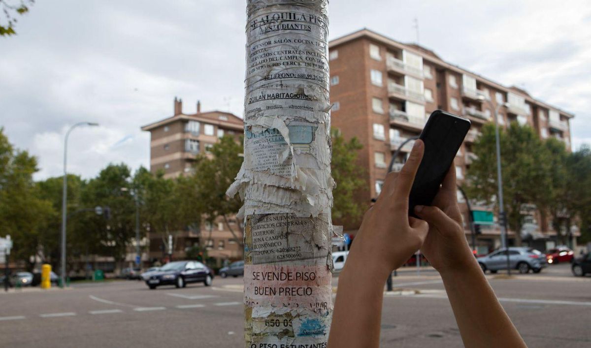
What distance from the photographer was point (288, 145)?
1.84 m

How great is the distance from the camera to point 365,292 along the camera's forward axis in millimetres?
1102

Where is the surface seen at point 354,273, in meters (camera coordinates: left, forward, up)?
(-0.13, 1.13, -0.21)

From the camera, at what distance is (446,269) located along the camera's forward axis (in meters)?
1.34

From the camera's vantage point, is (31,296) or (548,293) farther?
(31,296)

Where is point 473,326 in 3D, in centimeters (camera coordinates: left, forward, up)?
(-45, 134, -39)

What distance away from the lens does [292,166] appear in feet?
5.94

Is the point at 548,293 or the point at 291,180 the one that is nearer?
the point at 291,180

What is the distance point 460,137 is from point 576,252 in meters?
84.2

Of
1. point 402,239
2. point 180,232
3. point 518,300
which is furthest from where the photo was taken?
point 180,232

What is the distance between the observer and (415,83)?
53.9 metres

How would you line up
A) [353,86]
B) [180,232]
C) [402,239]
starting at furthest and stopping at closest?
[180,232]
[353,86]
[402,239]

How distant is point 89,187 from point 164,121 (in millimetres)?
15733

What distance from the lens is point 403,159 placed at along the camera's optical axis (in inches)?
2092

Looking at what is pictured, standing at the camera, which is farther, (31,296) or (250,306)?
(31,296)

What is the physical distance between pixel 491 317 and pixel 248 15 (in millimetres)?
1427

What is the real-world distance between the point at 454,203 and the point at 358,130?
162 ft

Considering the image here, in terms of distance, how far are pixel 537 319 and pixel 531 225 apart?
5954 cm

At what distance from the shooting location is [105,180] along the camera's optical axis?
59.6 metres

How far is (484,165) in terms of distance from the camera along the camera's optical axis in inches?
1900

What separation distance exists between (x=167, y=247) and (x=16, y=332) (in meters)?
56.1

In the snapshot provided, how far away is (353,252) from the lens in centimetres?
115

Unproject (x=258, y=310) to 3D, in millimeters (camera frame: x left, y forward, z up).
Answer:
(122, 1748, -454)
